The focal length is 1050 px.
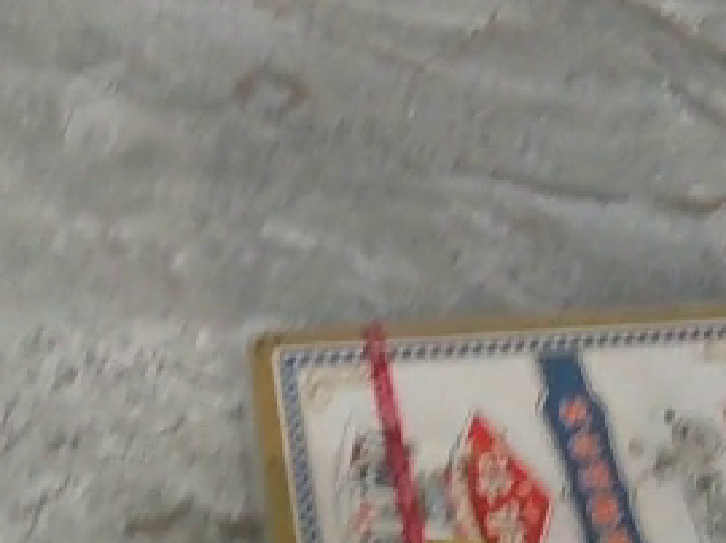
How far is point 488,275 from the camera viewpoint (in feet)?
0.639

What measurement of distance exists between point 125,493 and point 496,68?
120 millimetres

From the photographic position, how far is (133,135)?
0.200 m

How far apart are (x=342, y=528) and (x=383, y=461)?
1.2cm

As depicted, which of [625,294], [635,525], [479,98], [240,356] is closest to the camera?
[635,525]

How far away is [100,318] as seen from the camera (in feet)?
0.580

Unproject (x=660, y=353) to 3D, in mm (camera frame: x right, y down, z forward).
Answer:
(46, 13, 170)

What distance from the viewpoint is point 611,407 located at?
0.532ft

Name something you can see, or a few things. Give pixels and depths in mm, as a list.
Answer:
- flat printed card box (576, 485): 154 mm

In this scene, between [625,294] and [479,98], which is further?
[479,98]

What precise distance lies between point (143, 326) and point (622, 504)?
0.081 m

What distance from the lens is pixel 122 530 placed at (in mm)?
158

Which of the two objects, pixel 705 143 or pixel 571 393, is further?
pixel 705 143

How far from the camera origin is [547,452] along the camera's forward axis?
0.156m

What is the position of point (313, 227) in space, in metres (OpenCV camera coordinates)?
(-0.009, -0.008, 0.195)

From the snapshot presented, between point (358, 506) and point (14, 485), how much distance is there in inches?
2.13

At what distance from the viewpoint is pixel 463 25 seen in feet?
0.757

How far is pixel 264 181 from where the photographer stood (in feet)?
0.651
